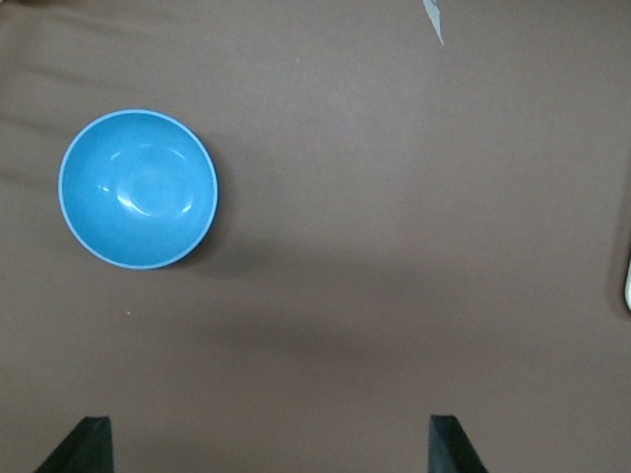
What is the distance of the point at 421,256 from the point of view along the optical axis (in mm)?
511

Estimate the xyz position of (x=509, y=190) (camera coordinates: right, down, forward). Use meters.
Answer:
(0.182, -0.044, 0.504)

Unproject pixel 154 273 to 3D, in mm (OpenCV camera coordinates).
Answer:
(-154, 35, 511)

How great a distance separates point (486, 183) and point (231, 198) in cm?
23.9

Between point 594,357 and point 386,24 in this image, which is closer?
point 386,24

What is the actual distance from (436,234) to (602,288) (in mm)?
169

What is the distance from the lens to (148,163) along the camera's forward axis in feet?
1.58

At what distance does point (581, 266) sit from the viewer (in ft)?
1.69

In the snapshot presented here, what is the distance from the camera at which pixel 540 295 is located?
0.52 meters

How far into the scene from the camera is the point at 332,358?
1.714 feet

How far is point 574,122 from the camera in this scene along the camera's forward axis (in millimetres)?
497

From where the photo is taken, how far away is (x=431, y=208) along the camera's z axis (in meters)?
0.51

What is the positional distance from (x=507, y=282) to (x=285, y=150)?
0.24 meters

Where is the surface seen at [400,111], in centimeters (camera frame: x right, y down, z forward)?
(7.8, -11.6, 49.4)

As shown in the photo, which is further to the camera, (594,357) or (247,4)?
(594,357)

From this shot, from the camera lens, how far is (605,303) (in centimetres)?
51.8

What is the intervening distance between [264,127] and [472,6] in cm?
21.9

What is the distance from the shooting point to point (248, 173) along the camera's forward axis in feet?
1.64

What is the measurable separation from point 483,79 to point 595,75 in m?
0.10

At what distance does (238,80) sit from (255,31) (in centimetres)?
4.7

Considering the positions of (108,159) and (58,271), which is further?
(58,271)
